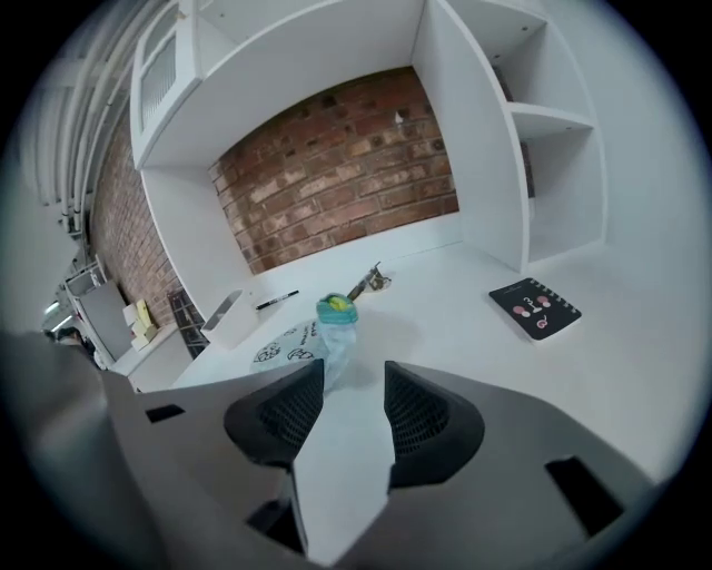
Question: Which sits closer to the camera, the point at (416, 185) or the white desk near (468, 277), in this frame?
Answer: The white desk near (468, 277)

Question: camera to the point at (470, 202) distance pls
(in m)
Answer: 0.313 m

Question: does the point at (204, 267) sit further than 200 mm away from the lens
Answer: Yes

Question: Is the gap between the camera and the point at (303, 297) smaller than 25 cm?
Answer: No

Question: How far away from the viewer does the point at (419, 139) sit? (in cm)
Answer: 38.1 cm

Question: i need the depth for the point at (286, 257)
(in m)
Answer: 0.589 m

